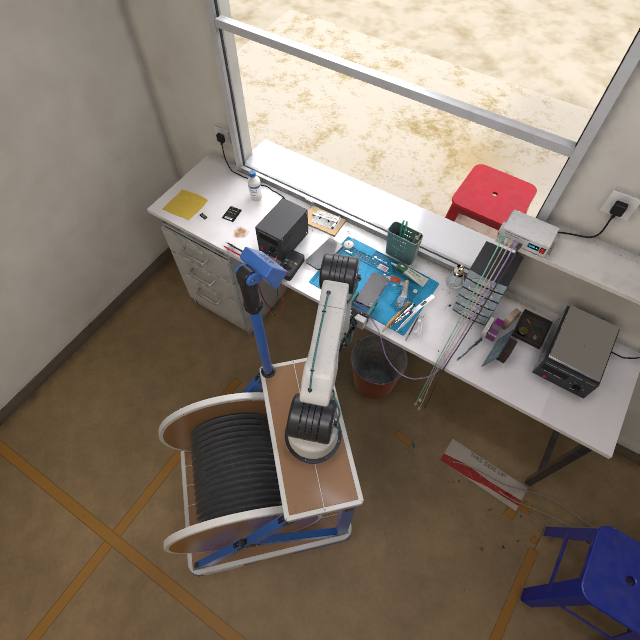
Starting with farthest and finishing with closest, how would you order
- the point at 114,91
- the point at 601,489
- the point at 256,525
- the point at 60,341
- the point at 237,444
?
the point at 60,341, the point at 601,489, the point at 114,91, the point at 237,444, the point at 256,525

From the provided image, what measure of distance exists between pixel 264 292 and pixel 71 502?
54.15 inches

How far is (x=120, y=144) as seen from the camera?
88.91 inches

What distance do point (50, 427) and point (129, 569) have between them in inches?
32.87

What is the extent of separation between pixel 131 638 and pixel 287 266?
65.40 inches

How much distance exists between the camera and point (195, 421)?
1790 mm

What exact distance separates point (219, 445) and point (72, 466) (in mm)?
1051

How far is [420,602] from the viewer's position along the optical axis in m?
2.02

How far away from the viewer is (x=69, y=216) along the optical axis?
86.69 inches

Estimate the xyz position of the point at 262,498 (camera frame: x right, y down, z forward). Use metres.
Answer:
(-0.200, 0.621, 1.658)

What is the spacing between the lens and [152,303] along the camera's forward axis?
2809mm

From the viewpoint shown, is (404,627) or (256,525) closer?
(256,525)

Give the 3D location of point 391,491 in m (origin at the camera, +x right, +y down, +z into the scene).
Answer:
(0.339, 0.812, 2.256)

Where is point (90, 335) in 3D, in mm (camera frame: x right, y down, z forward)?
(-1294, 87, 2686)

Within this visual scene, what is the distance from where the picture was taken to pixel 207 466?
1.72 m

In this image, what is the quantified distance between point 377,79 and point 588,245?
0.86 metres

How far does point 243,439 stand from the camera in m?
1.75

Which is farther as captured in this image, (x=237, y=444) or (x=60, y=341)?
(x=60, y=341)

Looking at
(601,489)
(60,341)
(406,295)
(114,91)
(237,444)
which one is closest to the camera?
(237,444)

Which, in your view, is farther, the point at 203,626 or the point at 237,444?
the point at 203,626

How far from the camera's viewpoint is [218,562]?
6.460ft

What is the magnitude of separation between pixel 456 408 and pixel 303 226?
1.24m

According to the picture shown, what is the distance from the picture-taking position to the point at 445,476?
2291 mm
